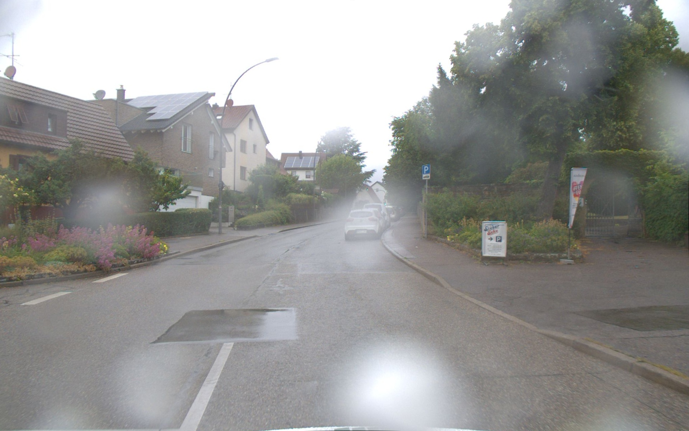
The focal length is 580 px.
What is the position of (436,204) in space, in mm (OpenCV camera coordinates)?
(3616, -285, 24305)

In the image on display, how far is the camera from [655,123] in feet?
110

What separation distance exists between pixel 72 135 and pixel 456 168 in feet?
66.7

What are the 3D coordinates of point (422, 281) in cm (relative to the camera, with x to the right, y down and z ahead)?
(156, 142, 1246)

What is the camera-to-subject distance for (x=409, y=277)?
1316 centimetres

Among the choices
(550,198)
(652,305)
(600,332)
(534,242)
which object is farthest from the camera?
(550,198)

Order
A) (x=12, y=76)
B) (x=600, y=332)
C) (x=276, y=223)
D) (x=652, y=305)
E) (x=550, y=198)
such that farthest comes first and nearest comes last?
(x=276, y=223) > (x=12, y=76) > (x=550, y=198) > (x=652, y=305) > (x=600, y=332)

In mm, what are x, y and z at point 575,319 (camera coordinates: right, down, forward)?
(3027, 1380, 7797)

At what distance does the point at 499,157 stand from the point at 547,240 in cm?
1203

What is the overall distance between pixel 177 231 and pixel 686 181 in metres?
24.8

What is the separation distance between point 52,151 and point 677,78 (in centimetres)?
3534

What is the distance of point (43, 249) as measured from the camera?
1393cm

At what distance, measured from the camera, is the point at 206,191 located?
49212 mm

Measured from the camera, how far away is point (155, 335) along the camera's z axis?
24.5ft

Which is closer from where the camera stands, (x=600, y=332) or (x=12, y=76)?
(x=600, y=332)

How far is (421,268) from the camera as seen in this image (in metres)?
14.3

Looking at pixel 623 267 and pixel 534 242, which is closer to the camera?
pixel 623 267

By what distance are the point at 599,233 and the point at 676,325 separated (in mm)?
19807

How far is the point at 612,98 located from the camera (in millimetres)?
19883

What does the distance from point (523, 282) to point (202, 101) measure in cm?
4064

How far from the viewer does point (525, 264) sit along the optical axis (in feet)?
48.0

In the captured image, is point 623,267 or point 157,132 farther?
point 157,132

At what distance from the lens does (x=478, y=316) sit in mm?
8362
